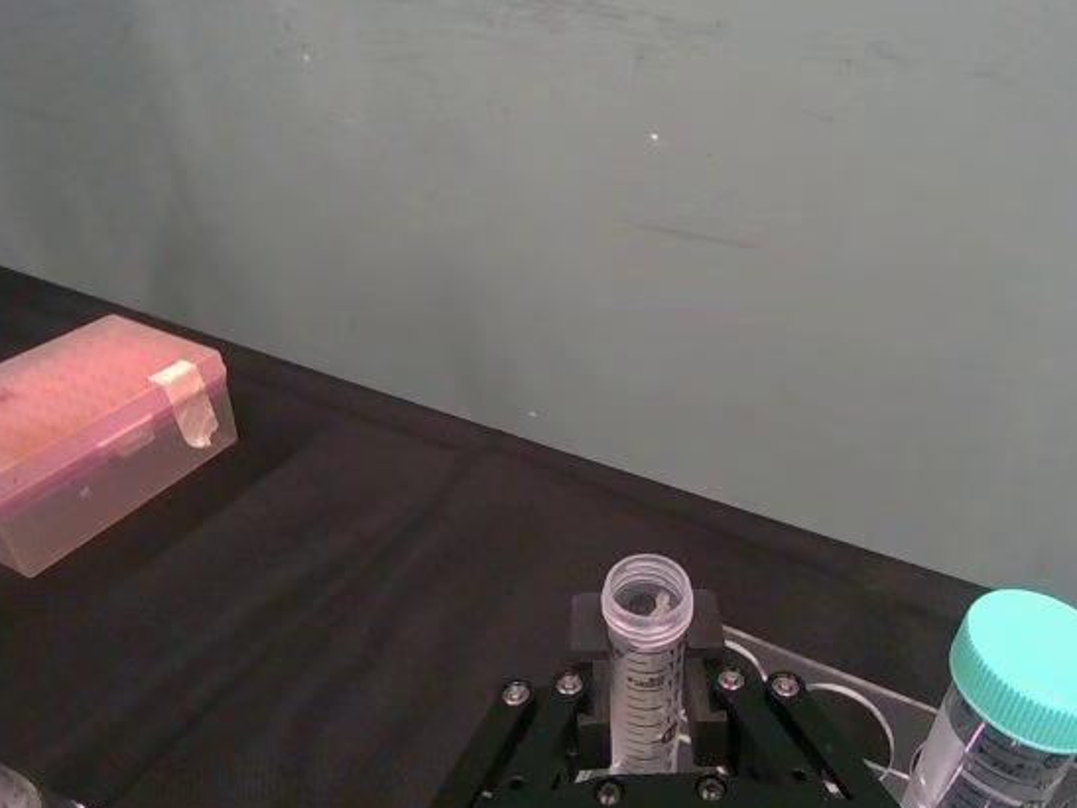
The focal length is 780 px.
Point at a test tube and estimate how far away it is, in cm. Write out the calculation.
Position in the image: (648, 604)
Opposite edges: (611, 663), (682, 663)
Size in pixels = 682 - 611 = 71 px
Actual size ≈ 1.3 cm
Distance = focal length × actual size / size in pixels = 780 × 1.3 / 71 = 14.3 cm
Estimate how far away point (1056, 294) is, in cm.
58.9
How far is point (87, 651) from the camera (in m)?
0.300
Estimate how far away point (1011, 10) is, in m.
0.514
